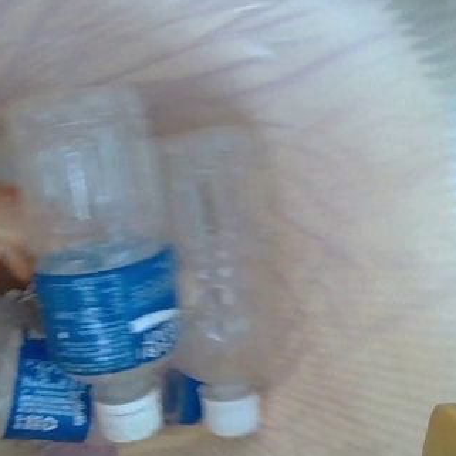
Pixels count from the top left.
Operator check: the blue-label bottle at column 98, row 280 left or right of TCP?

I'm going with left.

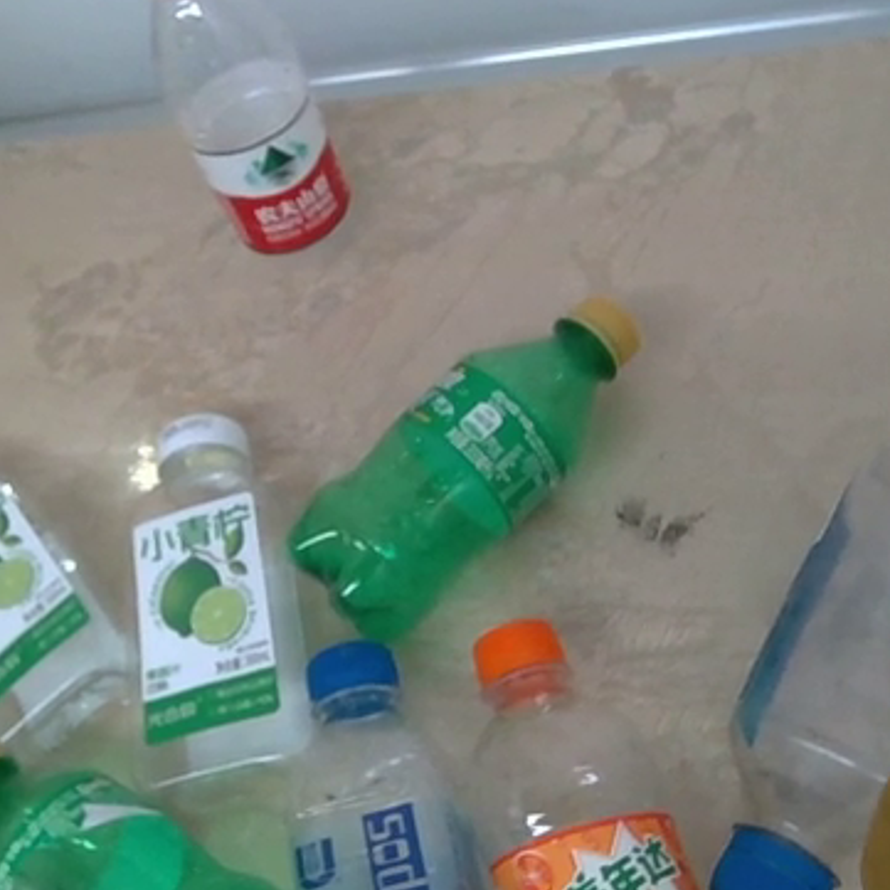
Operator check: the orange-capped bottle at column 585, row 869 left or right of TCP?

I'm going with right.

